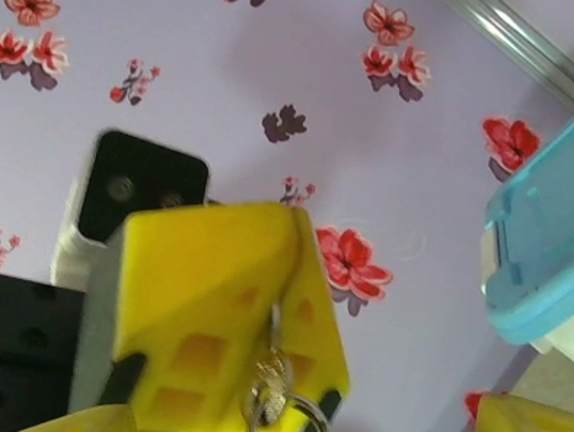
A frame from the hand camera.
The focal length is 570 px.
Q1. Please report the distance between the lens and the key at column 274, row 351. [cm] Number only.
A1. 10.8

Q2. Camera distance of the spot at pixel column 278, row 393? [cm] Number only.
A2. 11.0

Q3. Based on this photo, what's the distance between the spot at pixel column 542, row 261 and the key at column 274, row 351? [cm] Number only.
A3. 25.8

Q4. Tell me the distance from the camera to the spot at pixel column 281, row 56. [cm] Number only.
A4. 73.8

